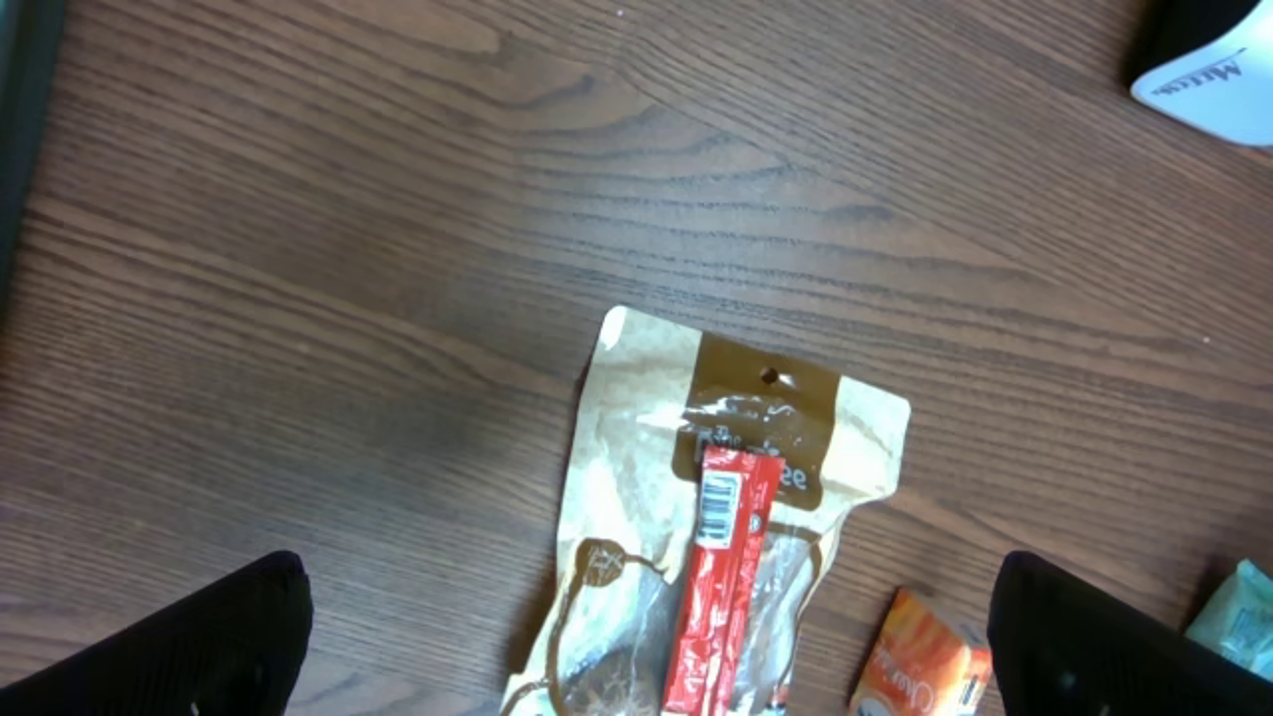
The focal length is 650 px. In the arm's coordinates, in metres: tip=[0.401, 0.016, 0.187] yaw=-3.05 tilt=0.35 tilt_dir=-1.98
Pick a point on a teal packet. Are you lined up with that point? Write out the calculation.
Teal packet: pixel (1230, 627)
Where the gripper would land: (562, 370)
Offset right in the image ≈ 0.359 m
Offset up in the image ≈ -0.146 m
Image right, in the arm's axes = (cos(yaw), sin(yaw)) = (cos(-3.05), sin(-3.05)) = (-0.996, -0.091)
Image up, in the arm's axes = (-sin(yaw), cos(yaw)) = (0.091, -0.996)
Move = offset right × image right + offset up × image up = 0.359 × (-0.996, -0.091) + (-0.146) × (0.091, -0.996) = (-0.371, 0.113) m
New position = tip + move = (0.401, 0.016) + (-0.371, 0.113) = (0.030, 0.129) m
Distance to move = √((-0.371)² + 0.113²) = 0.388 m
Lined up (within 0.02 m)? 0.388 ≥ 0.02, so no
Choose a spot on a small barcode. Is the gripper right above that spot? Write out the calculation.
Small barcode: pixel (719, 498)
Where the gripper would land: (562, 370)
Offset right in the image ≈ 0.061 m
Offset up in the image ≈ -0.048 m
Image right, in the arm's axes = (cos(yaw), sin(yaw)) = (cos(-3.05), sin(-3.05)) = (-0.996, -0.091)
Image up, in the arm's axes = (-sin(yaw), cos(yaw)) = (0.091, -0.996)
Move = offset right × image right + offset up × image up = 0.061 × (-0.996, -0.091) + (-0.048) × (0.091, -0.996) = (-0.065, 0.042) m
New position = tip + move = (0.401, 0.016) + (-0.065, 0.042) = (0.336, 0.058) m
Distance to move = √((-0.065)² + 0.042²) = 0.077 m
Lined up (within 0.02 m)? 0.077 ≥ 0.02, so no
